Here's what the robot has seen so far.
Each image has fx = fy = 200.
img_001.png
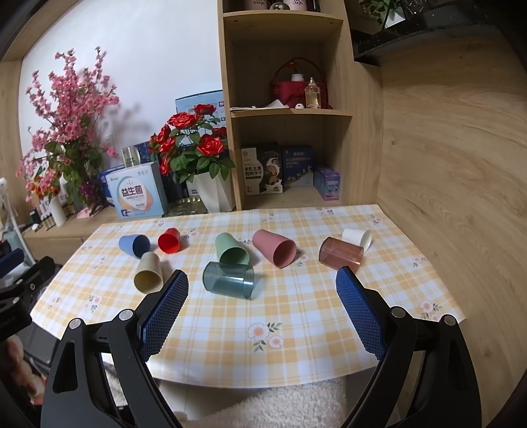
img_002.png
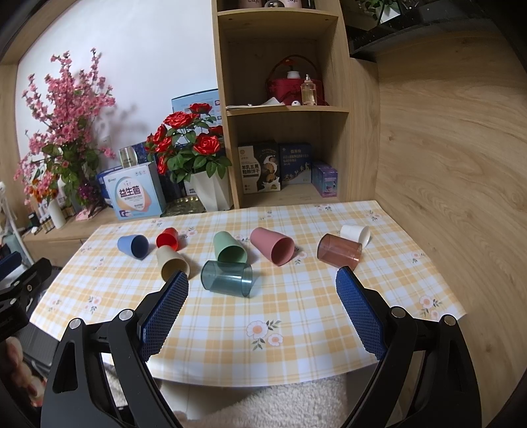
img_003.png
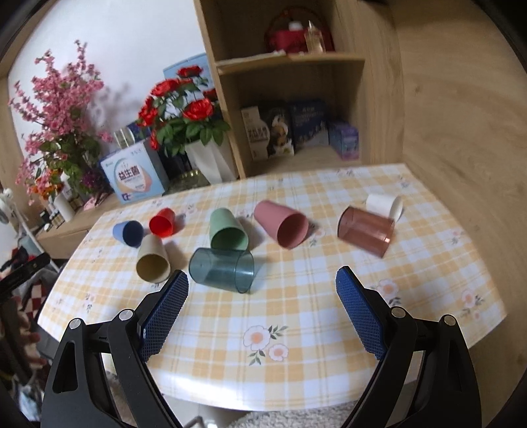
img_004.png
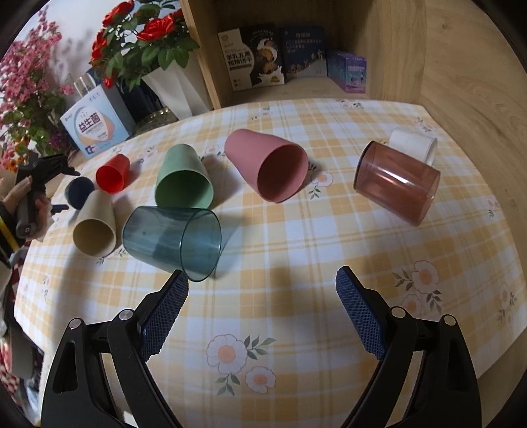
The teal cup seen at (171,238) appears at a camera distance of 155 millimeters.
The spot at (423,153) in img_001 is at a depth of 421 millimeters.
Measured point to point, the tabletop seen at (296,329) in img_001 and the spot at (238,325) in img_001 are 106 millimeters apart.
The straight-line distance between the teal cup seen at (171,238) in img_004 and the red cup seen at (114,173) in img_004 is 300 millimeters.
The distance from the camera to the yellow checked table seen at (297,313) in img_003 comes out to 270 millimeters.
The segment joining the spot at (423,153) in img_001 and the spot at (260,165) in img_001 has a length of 645 millimeters.
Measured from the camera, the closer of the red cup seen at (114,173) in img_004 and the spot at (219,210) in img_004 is the spot at (219,210) in img_004.
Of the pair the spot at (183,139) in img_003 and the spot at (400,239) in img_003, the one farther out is the spot at (183,139) in img_003.
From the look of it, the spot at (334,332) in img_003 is 232 millimeters from the camera.
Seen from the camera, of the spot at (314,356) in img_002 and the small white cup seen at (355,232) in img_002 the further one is the small white cup seen at (355,232) in img_002.
